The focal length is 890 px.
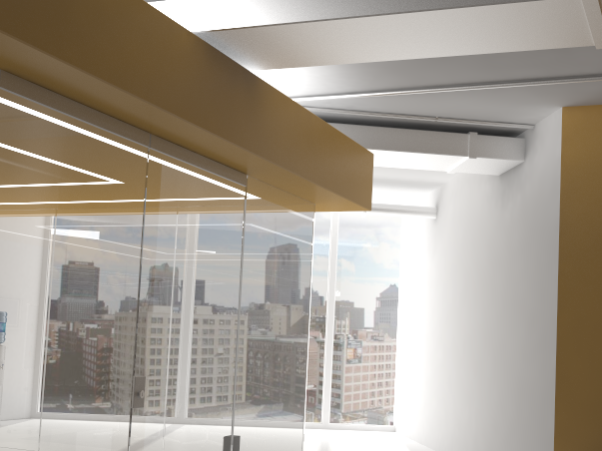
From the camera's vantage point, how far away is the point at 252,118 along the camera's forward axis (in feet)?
25.6

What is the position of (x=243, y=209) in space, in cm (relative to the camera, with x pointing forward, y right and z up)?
(871, -57, 16)

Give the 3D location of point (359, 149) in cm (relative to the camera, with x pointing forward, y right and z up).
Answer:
(1031, 68, 88)

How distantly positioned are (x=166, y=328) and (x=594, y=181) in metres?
5.27

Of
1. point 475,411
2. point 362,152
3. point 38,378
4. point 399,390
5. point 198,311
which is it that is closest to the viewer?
point 38,378

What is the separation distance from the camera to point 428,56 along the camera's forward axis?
728cm

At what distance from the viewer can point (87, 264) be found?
6.47 m

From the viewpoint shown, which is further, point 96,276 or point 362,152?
point 362,152

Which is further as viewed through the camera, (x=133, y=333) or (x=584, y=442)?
(x=584, y=442)

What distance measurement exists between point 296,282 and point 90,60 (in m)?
4.62

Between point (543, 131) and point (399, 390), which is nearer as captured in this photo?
point (543, 131)

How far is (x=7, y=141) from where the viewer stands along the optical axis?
18.8 feet

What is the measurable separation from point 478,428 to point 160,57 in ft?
26.1

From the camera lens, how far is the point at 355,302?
1780 centimetres

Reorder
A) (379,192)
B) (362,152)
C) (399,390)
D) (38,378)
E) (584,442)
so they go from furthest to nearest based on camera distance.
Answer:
(399,390) > (379,192) > (362,152) > (584,442) > (38,378)

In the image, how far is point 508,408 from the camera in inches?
440

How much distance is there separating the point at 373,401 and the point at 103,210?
1188 cm

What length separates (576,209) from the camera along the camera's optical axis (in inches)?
392

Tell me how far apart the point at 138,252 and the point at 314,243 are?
10.9 metres

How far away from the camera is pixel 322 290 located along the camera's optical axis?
1776cm

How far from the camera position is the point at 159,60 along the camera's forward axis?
6461 mm

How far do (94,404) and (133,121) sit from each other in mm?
2167

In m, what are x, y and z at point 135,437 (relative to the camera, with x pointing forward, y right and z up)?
(6.98, -1.32, -1.69)
